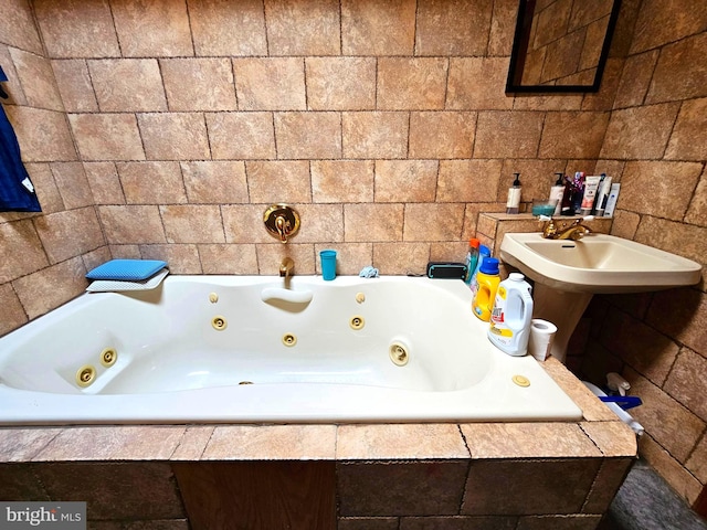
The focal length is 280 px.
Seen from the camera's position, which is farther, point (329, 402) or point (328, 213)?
point (328, 213)

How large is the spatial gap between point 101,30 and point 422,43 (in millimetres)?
1244

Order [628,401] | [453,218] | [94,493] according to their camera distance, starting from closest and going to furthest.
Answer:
[94,493] < [628,401] < [453,218]

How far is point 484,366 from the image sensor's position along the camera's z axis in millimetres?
873

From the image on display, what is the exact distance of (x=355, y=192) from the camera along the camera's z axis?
50.2 inches

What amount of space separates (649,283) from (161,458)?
1.36m

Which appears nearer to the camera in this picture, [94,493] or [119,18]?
[94,493]

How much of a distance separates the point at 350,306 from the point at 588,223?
43.5 inches

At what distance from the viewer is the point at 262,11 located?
3.44 ft

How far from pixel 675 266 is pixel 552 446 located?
754 mm

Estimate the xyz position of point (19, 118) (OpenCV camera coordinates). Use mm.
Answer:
(-1205, -528, 1002)

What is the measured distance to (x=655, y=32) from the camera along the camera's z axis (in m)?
1.00

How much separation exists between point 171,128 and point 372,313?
1.21m

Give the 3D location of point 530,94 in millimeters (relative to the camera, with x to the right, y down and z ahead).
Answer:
(732, -705, 1147)

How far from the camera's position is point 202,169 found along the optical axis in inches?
48.8

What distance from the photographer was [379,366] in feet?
4.50

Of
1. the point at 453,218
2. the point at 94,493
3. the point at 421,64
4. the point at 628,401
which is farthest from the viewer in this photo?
the point at 453,218

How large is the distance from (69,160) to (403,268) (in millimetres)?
1545

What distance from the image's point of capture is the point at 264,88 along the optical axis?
1139 mm

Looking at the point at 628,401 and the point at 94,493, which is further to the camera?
the point at 628,401

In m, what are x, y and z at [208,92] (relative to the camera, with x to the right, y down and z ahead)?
(-0.60, -0.71, 1.14)

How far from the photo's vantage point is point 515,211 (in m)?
1.25

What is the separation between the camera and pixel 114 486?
61 cm
